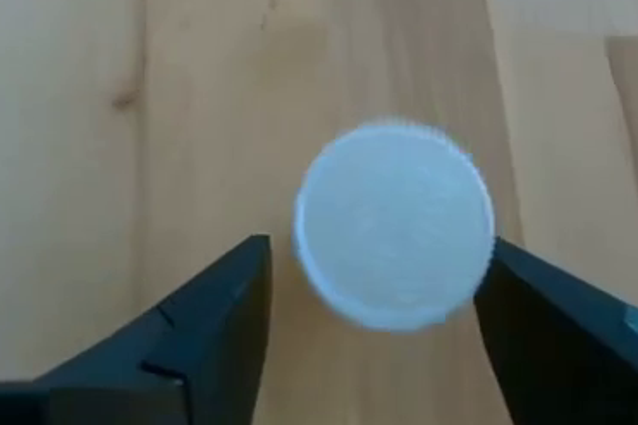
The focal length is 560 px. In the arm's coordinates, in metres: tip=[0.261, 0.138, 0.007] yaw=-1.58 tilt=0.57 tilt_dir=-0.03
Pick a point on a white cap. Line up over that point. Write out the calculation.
White cap: at (396, 227)
Spot straight below the gripper: (387, 272)
Error right in the image ~ -0.003 m
Error up in the image ~ 0.004 m
Image right, in the arm's axes = (cos(yaw), sin(yaw)) = (cos(-1.58), sin(-1.58)) = (-0.009, -1.000)
Image up, in the arm's axes = (-sin(yaw), cos(yaw)) = (1.000, -0.009)
Move = error right * image right + error up * image up = -0.003 * (-0.009, -1.000) + 0.004 * (1.000, -0.009) = (0.004, 0.003) m
Goal = tip + move = (0.261, 0.138) + (0.004, 0.003) = (0.265, 0.141) m
Length of the move = sqrt(0.004**2 + 0.003**2) = 0.005 m
Already lined up (within 0.02 m)? 0.005 < 0.02, so yes
